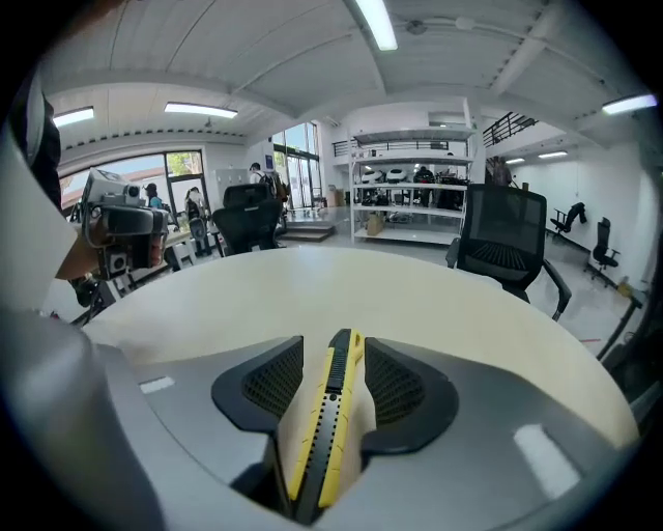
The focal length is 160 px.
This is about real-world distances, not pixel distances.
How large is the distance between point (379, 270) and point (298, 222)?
12.835ft

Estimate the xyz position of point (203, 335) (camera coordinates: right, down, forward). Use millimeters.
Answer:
(-177, 101, 165)

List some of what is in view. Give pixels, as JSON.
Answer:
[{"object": "knife", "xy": [328, 416]}]

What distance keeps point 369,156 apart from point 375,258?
2.647 metres

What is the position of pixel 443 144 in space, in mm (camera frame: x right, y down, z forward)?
(5428, -5739, 5549)

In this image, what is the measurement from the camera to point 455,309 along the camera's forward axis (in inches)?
7.04

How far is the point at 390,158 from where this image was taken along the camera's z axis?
2012 mm

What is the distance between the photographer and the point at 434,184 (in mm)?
1877

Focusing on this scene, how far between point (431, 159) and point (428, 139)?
602 mm

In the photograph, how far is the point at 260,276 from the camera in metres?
0.314

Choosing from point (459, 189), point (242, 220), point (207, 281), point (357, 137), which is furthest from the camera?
point (357, 137)

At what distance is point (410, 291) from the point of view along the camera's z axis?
0.747ft

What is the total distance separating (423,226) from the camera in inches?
115.14

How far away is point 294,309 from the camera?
0.704ft

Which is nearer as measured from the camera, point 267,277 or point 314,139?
point 267,277

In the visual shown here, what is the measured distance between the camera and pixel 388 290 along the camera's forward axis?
0.777 ft

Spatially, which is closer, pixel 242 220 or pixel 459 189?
pixel 242 220

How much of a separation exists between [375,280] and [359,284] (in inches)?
1.20
